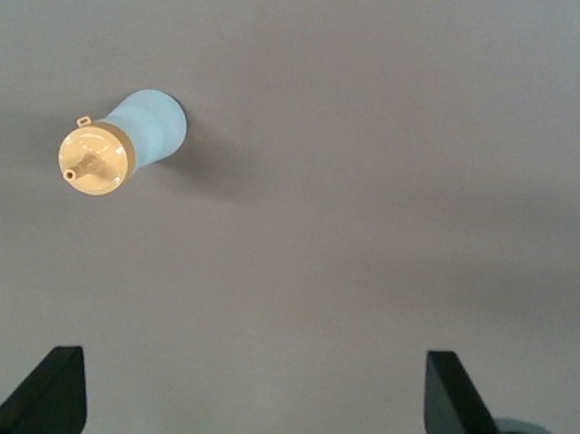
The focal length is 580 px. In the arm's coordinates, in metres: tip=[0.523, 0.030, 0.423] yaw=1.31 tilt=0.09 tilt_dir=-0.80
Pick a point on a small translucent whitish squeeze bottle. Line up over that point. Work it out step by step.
Small translucent whitish squeeze bottle: at (146, 126)
Going straight down, the gripper lands at: (302, 128)
Offset right in the picture ≈ -0.130 m
Offset up in the picture ≈ 0.016 m
Picture right, in the arm's axes = (cos(yaw), sin(yaw)) = (cos(1.31), sin(1.31)) = (0.258, 0.966)
Picture up, in the arm's axes = (-sin(yaw), cos(yaw)) = (-0.966, 0.258)
Move = offset right × picture right + offset up × picture up = -0.130 × (0.258, 0.966) + 0.016 × (-0.966, 0.258) = (-0.049, -0.121) m
Goal = tip + move = (0.523, 0.030) + (-0.049, -0.121) = (0.474, -0.091) m
Distance to move = √((-0.049)² + (-0.121)²) = 0.131 m
Already lined up (within 0.02 m)? 0.131 ≥ 0.02, so no
